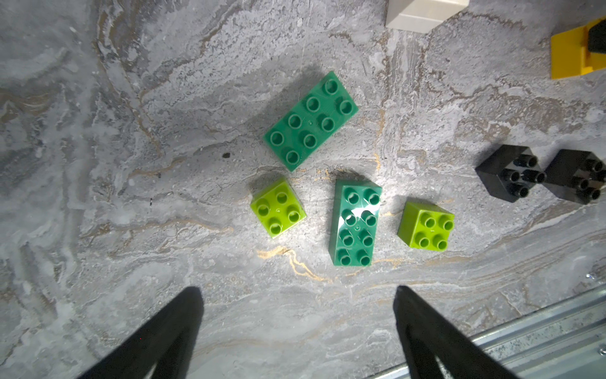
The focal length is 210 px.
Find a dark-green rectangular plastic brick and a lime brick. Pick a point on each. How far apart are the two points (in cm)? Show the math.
Dark-green rectangular plastic brick: pixel (325, 109), depth ≈ 14.3 cm
Lime brick: pixel (276, 207), depth ≈ 15.4 cm
Gap across the image ≈ 7.1 cm
Depth gap = 15.4 - 14.3 = 1.1 cm
Straight-line distance = √(gap across the image² + depth gap²) = √(7.1² + 1.1²) = 7.2 cm
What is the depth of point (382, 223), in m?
0.186
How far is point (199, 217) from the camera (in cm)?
17.0
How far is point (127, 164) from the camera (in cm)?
15.6
